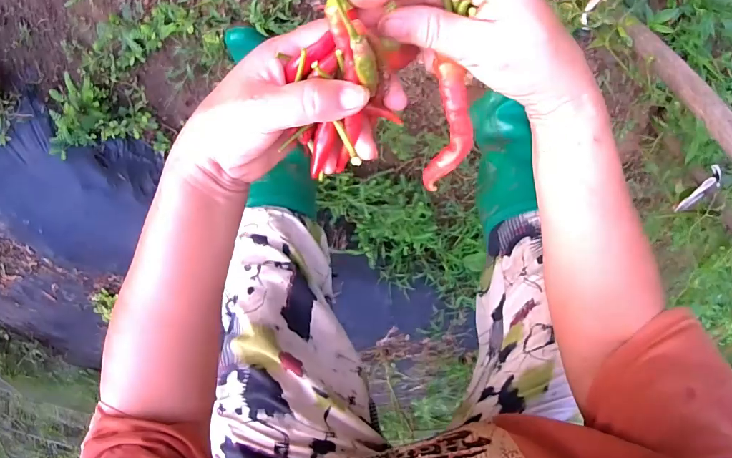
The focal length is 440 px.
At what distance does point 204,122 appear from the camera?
0.771 ft

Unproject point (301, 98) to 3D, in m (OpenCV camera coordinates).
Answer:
(-0.034, -0.066, 0.216)

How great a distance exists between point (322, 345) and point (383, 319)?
684mm

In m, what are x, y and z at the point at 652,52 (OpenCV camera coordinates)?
(0.269, -0.160, 0.326)

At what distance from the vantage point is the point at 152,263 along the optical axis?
25.1 cm

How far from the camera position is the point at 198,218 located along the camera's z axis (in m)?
0.25

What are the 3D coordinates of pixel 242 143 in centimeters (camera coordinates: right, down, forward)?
(-7.0, -4.6, 23.6)

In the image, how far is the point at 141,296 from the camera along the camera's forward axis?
0.829 ft

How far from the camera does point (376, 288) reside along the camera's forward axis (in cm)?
108.5

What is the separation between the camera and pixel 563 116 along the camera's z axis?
22.3 centimetres

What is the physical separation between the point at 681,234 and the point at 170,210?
0.83m

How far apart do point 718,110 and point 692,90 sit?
0.04m

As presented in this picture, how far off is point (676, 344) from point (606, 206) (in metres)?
0.11

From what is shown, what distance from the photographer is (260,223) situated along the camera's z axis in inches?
21.48

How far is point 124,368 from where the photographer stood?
25.0 cm

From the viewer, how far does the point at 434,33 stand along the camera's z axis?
8.10 inches

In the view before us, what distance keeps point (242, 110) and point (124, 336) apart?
16.7cm

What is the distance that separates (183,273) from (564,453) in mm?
250
